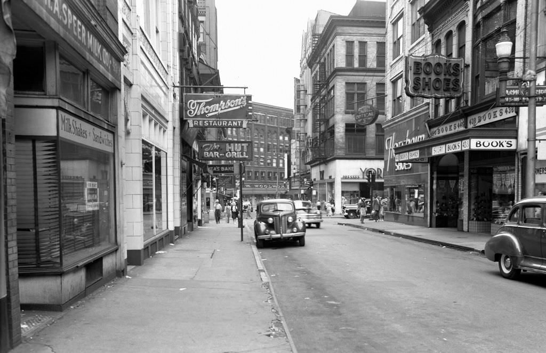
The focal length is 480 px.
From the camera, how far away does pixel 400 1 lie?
104 feet

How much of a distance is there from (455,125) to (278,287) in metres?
16.7

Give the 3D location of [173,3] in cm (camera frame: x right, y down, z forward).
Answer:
(-386, -669, 1839)

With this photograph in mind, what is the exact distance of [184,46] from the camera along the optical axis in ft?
68.9

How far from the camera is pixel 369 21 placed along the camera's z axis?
49000mm

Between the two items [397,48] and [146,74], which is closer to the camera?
[146,74]

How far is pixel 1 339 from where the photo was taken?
4.93 metres

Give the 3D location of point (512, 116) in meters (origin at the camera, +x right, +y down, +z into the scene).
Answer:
(9.09, -2.29, 18.08)

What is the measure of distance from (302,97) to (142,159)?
64953 millimetres

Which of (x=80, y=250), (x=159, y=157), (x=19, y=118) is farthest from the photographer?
(x=159, y=157)

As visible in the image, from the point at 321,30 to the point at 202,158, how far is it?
1669 inches

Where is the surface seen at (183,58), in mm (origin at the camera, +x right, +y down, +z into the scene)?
(-4097, -5373, 21734)

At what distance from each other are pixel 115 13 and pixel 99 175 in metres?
3.48

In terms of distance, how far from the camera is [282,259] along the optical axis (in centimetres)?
1438

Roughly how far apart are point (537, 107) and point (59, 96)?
1563 centimetres

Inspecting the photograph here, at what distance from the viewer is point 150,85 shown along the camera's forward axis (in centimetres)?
1379

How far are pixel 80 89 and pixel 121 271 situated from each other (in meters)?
3.86

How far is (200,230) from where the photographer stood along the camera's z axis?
84.2 ft

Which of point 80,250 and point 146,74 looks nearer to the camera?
point 80,250

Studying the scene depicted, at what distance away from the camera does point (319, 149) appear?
55.8 metres

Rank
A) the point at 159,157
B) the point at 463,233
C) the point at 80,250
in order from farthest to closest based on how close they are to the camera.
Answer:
the point at 463,233 → the point at 159,157 → the point at 80,250

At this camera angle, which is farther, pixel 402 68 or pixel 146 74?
pixel 402 68

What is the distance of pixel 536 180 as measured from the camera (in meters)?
16.2
